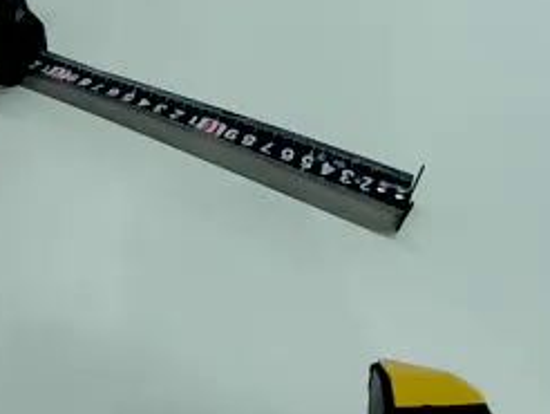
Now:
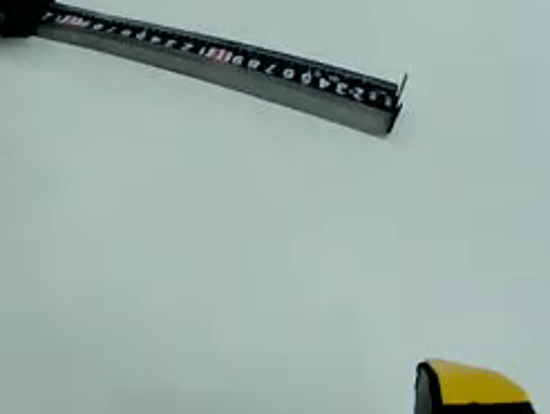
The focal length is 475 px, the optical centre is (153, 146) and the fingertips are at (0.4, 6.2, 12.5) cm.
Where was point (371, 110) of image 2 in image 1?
[379, 205]
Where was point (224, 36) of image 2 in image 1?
[219, 105]
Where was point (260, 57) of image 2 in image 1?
[257, 132]
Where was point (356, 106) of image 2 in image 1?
[362, 198]
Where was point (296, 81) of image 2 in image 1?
[295, 165]
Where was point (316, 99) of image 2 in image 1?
[318, 188]
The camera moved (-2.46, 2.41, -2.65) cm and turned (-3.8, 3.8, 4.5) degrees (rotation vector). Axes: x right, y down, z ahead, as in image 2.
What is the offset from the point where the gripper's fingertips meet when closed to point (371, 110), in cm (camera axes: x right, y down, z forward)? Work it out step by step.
In image 1: (379, 205)
Lens distortion: too large to triangulate
Depth by eye ~ 22.6 cm
Right of the camera ~ 11.2 cm
Down from the camera ~ -1.9 cm
Offset = (right, down, depth) - fingertips = (11.2, -1.9, 22.6) - (0.4, 6.2, 12.5) = (10.8, -8.1, 10.1) cm
If I closed now, would that point be between the fingertips? no
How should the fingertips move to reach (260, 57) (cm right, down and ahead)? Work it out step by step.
In image 1: (257, 132)
Lens distortion: small
With the camera's turn undone = (257, 132) rotated by (3.8, -3.8, -4.5) degrees = (222, 94)
Parallax in x = 222 - 260 = -38 px
Pixels from centre = 222 - 153 = 69 px
Depth = (focal length * move right - pixels from centre * move ahead) / parallax = (475 * (-2.46) - 69 * (-2.65)) / (-38) = (-1168.5 - (-182.85)) / (-38) = -985.65 / (-38) = 25.9 cm
Right of the camera ~ 6.0 cm
Down from the camera ~ -5.1 cm
Offset = (right, down, depth) - fingertips = (6.0, -5.1, 25.9) - (0.4, 6.2, 12.5) = (5.6, -11.3, 13.4) cm
If I closed now, would that point be between the fingertips? no
